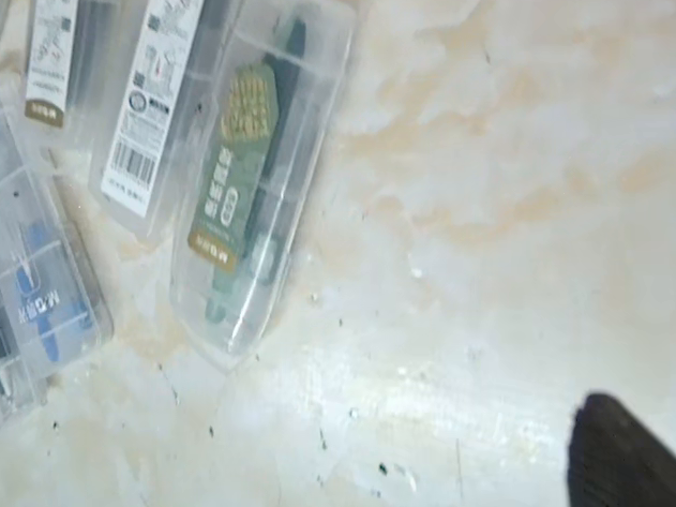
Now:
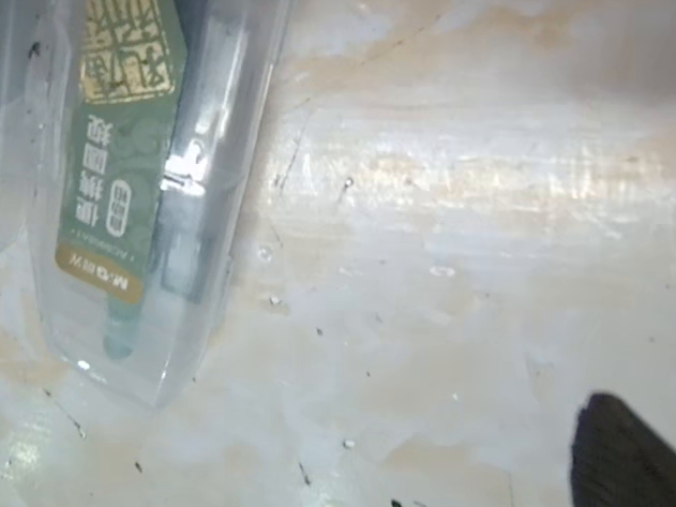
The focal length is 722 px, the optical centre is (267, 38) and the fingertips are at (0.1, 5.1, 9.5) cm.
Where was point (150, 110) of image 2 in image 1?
[255, 146]
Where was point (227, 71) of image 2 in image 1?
[299, 129]
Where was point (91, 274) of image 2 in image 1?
[206, 251]
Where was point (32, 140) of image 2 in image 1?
[187, 164]
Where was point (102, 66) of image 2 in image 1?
[233, 118]
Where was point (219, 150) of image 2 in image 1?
[290, 177]
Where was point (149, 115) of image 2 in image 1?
[254, 149]
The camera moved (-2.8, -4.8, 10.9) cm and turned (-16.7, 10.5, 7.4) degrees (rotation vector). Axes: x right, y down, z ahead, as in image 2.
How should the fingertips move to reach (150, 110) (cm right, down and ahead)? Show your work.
Same point in image 1: (255, 146)
Lens distortion: small
Without the rotation = (255, 146) rotated by (16.7, -10.5, -7.4) degrees = (121, -56)
Disparity in y = -56 - 110 = -166 px
Pixels from centre = -56 - 38 = -94 px
Depth = (focal length * move down - pixels from centre * move ahead) / disparity = (722 * (-4.8) - (-94) * 10.9) / (-166) = (-3465.6 - (-1024.6)) / (-166) = -2441 / (-166) = 14.7 cm
Right of the camera = (x - centre x) * depth / focal length = (150 - 267) * 14.7 / 722 = -2.4 cm
Down from the camera = (y - centre y) * depth / focal length = (110 - 38) * 14.7 / 722 = 1.5 cm
From the fingertips = (right, down, depth) - fingertips = (-2.4, 1.5, 14.7) - (0.1, 5.1, 9.5) = (-2.5, -3.6, 5.2) cm
If I closed now, would that point be between the fingertips? no
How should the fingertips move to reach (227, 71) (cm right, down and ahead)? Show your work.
Same point in image 1: (299, 129)
Lens distortion: small
Without the rotation = (299, 129) rotated by (16.7, -10.5, -7.4) degrees = (163, -79)
Disparity in y = -79 - 71 = -150 px
Pixels from centre = -79 - 38 = -117 px
Depth = (focal length * move down - pixels from centre * move ahead) / disparity = (722 * (-4.8) - (-117) * 10.9) / (-150) = (-3465.6 - (-1275.3)) / (-150) = -2190.3 / (-150) = 14.6 cm
Right of the camera = (x - centre x) * depth / focal length = (227 - 267) * 14.6 / 722 = -0.8 cm
Down from the camera = (y - centre y) * depth / focal length = (71 - 38) * 14.6 / 722 = 0.7 cm
From the fingertips = (right, down, depth) - fingertips = (-0.8, 0.7, 14.6) - (0.1, 5.1, 9.5) = (-0.9, -4.4, 5.1) cm
If I closed now, would that point be between the fingertips? no
